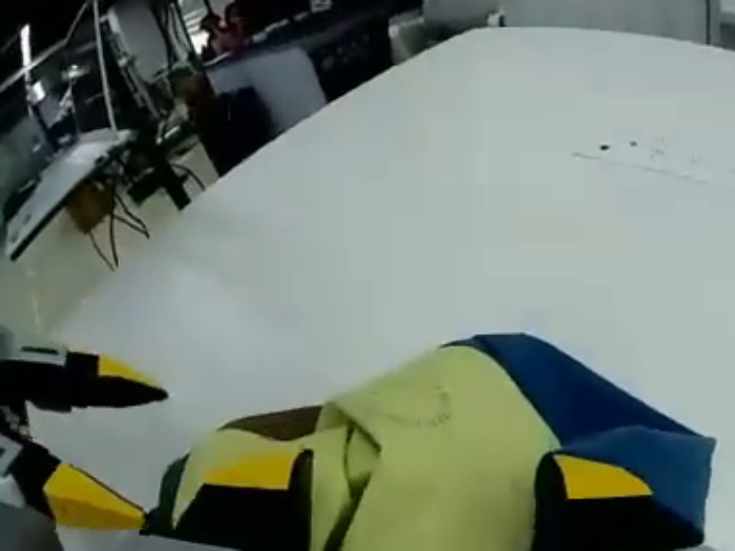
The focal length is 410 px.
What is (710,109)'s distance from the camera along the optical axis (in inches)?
13.66

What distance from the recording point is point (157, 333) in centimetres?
34.6

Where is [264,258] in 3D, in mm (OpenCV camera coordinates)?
(-98, -16, 375)

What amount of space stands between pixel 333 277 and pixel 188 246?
22.7 cm

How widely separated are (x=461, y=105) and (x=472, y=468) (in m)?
0.491

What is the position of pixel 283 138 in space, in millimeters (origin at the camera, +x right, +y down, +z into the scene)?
(-137, -216, 613)

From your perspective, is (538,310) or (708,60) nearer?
(538,310)

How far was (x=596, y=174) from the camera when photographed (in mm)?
317

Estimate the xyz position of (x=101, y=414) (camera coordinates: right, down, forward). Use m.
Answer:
(-0.242, 0.122, 0.293)

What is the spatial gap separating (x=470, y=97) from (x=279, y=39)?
2.058m

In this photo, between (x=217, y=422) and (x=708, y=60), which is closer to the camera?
(x=217, y=422)

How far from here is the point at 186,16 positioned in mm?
4597

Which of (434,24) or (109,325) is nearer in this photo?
(109,325)

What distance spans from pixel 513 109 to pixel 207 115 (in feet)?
7.392

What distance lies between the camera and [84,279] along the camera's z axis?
2672 mm

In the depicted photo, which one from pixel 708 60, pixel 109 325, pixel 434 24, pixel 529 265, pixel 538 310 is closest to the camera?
pixel 538 310

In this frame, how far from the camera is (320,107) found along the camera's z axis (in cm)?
203.7

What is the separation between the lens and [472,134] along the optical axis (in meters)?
0.434

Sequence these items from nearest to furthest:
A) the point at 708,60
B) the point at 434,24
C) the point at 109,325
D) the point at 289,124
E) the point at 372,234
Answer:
1. the point at 372,234
2. the point at 109,325
3. the point at 708,60
4. the point at 434,24
5. the point at 289,124

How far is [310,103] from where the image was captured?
2055 millimetres

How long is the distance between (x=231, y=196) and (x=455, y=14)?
6.537ft

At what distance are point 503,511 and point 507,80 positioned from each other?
0.596 m

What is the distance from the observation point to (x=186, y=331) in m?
0.334
